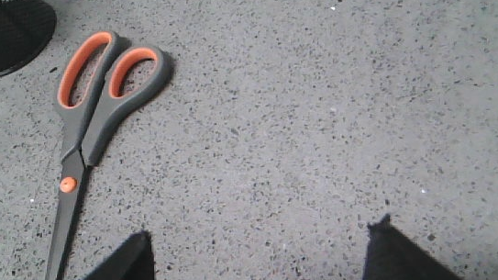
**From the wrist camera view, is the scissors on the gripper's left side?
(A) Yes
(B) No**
(A) Yes

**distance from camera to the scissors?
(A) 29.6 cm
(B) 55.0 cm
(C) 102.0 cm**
(A) 29.6 cm

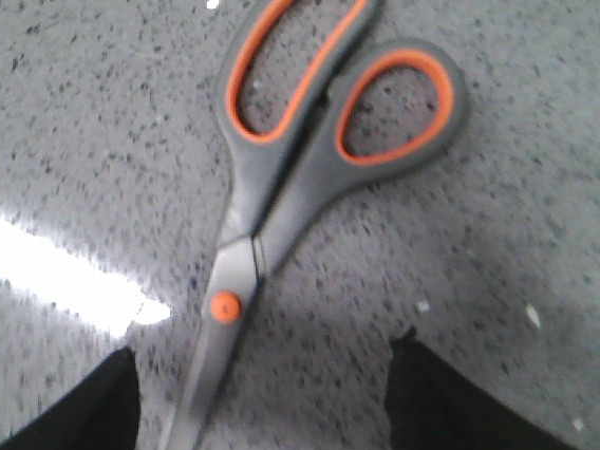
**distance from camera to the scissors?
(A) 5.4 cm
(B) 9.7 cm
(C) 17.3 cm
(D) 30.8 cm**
(C) 17.3 cm

